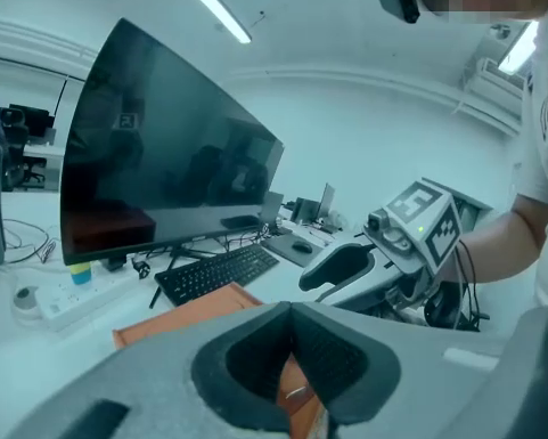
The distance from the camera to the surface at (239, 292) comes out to 376 mm.
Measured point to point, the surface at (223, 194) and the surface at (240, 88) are 4110 mm apart.
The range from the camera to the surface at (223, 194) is 516 mm.
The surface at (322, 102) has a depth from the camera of 2505 mm.
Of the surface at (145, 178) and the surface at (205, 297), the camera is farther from the surface at (205, 297).
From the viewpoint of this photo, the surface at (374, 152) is 2182 mm away.
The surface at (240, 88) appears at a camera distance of 3344 mm.
